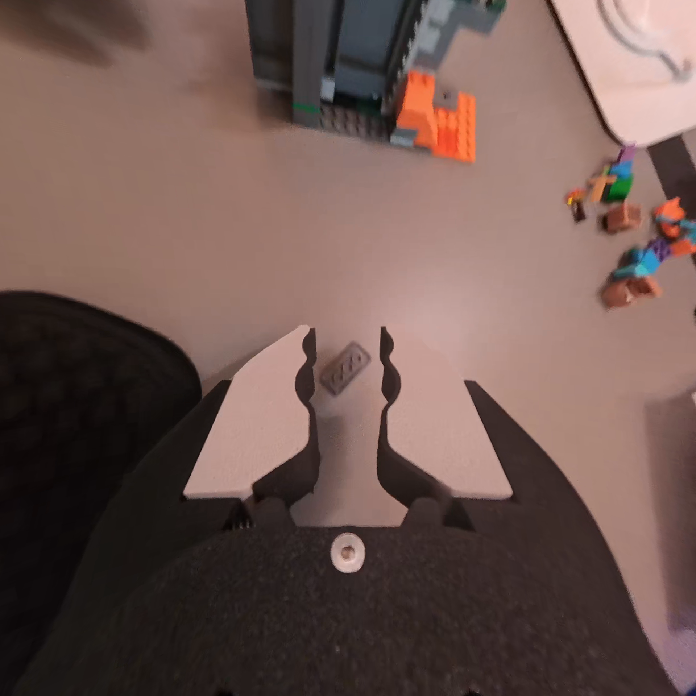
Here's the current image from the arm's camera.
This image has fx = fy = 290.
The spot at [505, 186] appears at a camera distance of 21.7 cm.
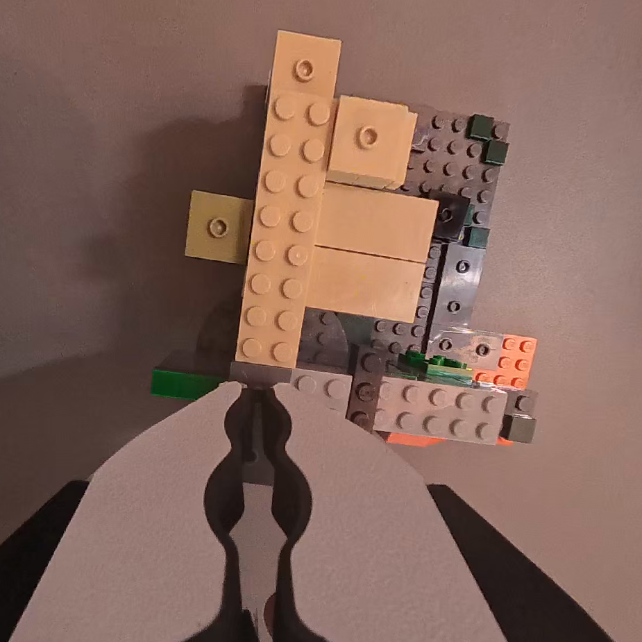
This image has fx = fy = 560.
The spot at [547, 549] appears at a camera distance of 26.5 cm.
